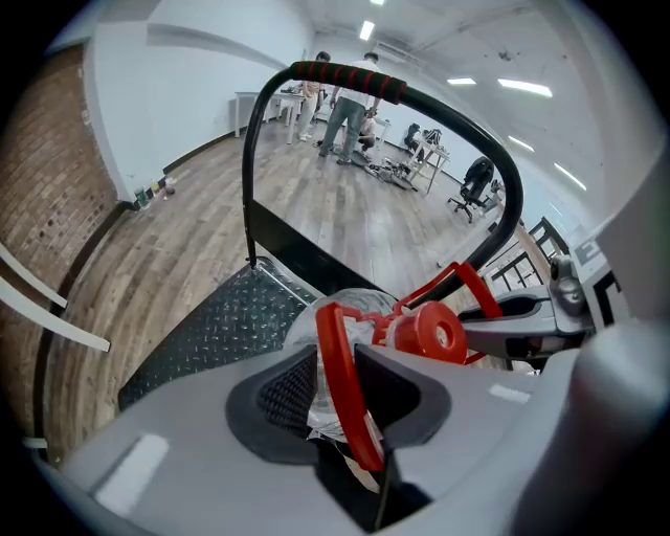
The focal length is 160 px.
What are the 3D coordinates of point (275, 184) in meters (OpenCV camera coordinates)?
(-0.534, -0.765, 1.304)

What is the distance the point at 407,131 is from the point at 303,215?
5756mm

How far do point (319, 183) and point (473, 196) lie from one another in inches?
108.14

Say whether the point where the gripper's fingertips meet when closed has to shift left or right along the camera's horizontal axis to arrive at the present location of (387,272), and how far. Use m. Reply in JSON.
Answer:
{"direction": "right", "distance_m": 0.373}

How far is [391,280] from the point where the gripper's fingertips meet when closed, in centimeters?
101.1

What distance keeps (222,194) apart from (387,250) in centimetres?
142.7

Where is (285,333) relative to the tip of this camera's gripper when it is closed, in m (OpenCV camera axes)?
(-0.183, 0.184, 0.419)

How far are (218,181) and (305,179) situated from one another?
33.17 inches

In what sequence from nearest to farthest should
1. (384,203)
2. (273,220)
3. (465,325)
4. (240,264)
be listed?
(465,325), (273,220), (240,264), (384,203)

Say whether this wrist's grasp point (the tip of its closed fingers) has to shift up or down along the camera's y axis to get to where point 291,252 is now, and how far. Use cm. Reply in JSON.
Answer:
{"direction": "up", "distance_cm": 9.0}

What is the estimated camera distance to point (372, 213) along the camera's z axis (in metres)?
1.46

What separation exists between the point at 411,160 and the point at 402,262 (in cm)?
374.2

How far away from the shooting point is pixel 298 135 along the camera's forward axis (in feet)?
7.70

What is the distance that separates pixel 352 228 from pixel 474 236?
985 mm

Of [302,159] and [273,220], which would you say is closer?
[273,220]

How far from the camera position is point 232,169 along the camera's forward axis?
4.278ft

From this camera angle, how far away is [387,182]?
2.11 metres

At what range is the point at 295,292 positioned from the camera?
0.63m

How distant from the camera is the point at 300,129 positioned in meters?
2.24

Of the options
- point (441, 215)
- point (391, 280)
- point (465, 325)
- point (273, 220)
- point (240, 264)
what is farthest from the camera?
point (441, 215)

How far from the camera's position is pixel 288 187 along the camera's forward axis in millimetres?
1328

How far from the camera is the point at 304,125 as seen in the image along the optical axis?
2.17 m

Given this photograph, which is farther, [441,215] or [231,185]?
[441,215]

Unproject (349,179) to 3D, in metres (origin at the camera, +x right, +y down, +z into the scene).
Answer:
(0.186, -1.078, 1.771)

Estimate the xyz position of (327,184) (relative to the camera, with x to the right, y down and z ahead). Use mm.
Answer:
(-71, -874, 1543)

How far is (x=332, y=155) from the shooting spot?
217.2cm

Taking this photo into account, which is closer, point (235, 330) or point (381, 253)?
point (235, 330)
